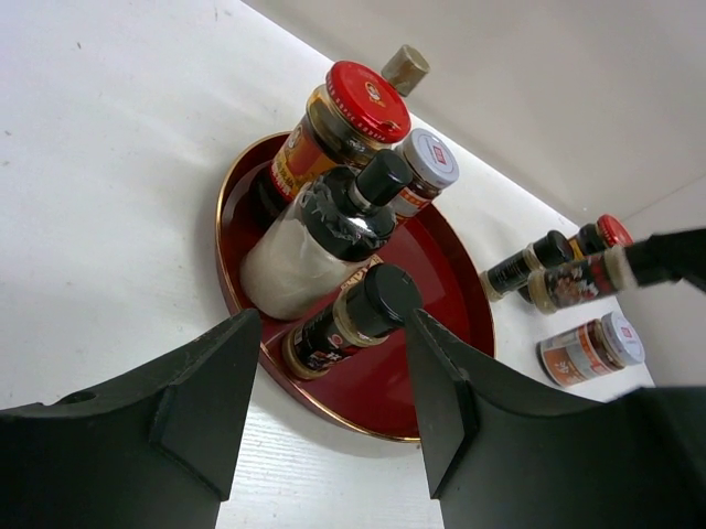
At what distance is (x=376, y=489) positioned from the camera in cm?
30.0

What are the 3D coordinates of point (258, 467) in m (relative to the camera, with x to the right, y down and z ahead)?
(-0.052, 0.120, 0.260)

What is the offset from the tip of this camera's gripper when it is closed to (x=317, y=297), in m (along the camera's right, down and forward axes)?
(-0.014, 0.001, 0.141)

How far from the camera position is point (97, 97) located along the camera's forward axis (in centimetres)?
32.3

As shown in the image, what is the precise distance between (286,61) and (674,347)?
2.613 feet

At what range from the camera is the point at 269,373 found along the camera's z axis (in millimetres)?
290

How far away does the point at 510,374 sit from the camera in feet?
0.287

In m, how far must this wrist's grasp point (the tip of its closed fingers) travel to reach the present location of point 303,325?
0.148

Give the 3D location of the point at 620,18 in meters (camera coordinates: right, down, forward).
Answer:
(0.369, -0.338, 0.570)

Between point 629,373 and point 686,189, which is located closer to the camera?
point 629,373

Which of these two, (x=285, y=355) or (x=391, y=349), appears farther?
(x=391, y=349)

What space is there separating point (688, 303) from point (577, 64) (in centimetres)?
47.1

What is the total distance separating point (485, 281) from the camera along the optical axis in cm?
51.5

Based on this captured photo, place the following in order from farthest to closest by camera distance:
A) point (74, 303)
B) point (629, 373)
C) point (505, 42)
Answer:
point (629, 373), point (505, 42), point (74, 303)

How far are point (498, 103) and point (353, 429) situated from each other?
59.1 centimetres

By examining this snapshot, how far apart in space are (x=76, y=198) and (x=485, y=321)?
14.87 inches

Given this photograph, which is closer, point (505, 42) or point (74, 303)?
point (74, 303)

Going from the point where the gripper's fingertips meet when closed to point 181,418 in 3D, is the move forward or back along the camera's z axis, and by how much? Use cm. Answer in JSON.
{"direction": "back", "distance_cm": 6.6}

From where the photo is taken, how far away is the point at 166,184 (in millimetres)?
321

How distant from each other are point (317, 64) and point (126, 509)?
1.865 ft

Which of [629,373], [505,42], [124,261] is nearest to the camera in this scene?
[124,261]

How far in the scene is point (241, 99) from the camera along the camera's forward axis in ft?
1.383

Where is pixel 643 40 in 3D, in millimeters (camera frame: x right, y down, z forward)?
(418, -322, 595)

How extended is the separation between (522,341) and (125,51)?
0.508 metres

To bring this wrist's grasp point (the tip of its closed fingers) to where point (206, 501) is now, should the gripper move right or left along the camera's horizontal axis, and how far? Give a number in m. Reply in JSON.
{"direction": "left", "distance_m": 0.027}

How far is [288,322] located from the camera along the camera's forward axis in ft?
1.047

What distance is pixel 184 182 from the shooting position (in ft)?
1.091
